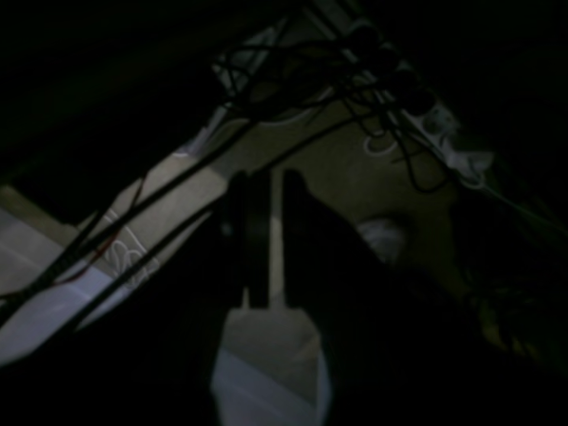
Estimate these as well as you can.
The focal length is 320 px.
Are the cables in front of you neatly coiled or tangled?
Many of them are tangled together in a loose mess.

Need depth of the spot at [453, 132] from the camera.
47.7cm

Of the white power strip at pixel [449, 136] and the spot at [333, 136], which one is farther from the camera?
The spot at [333, 136]

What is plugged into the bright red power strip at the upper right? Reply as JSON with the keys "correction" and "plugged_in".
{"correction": "The strip is whitish, not bright red.", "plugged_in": "dark plugs"}

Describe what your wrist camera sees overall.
The view is very dim, with dark gripper fingers reaching in from the bottom centre over a dull floor-like surface. Dark and pale cables run across it, with a tangle near a whitish strip of plugs towards the upper right. Large dark shapes block much of the upper left and right, and a paler area shows at the lower left.

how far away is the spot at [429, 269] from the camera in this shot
87.8cm

